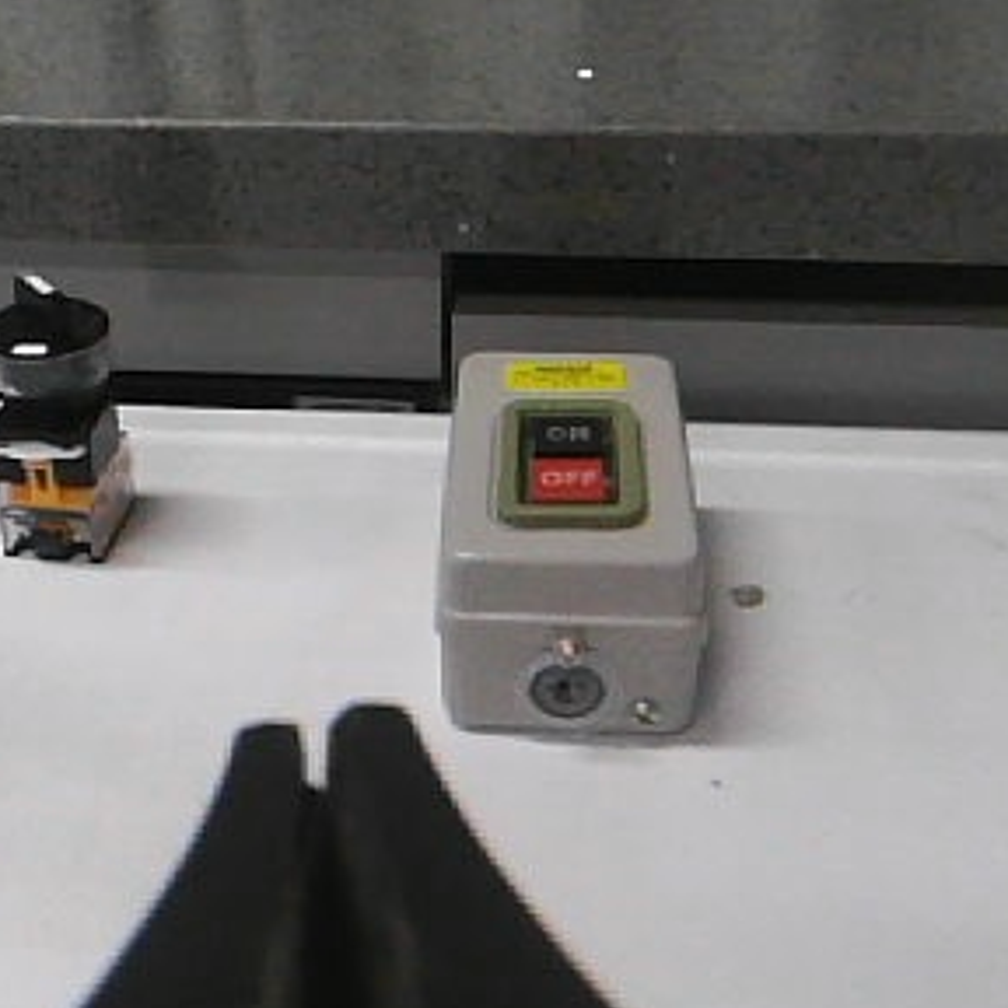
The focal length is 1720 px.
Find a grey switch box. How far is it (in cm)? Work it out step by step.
Pixel: (572, 575)
Endpoints: (442, 546), (698, 546)
Span in the image = 698 - 442 = 256 px
Real span ≈ 5.5 cm
Distance from the camera = focal length · real span / span in the image = 1720 · 5.5 / 256 = 37.0 cm
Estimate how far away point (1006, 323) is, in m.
0.500
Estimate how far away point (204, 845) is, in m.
0.093
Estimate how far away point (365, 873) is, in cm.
8.9
